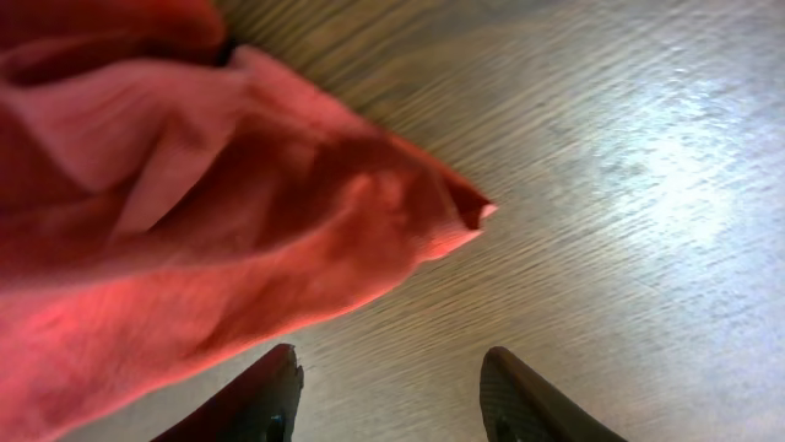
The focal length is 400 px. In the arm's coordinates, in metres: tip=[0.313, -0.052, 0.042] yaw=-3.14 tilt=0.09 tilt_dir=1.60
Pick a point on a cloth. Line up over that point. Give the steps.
Cloth: pixel (218, 210)
Spot straight below the gripper: (388, 289)
Gap right in the image ~ -0.045 m
Gap up in the image ~ 0.027 m
Image right, in the arm's axes = (cos(yaw), sin(yaw)) = (cos(-3.14), sin(-3.14)) = (-1.000, -0.002)
Image up, in the arm's axes = (-sin(yaw), cos(yaw)) = (0.002, -1.000)
Move = gap right * image right + gap up * image up = -0.045 * (-1.000, -0.002) + 0.027 * (0.002, -1.000) = (0.045, -0.027) m
New position = tip + move = (0.313, -0.052) + (0.045, -0.027) = (0.358, -0.079) m
Distance to move = sqrt(0.045**2 + (-0.027)**2) = 0.052 m
Already lined up (within 0.02 m)? 0.052 >= 0.02, so no
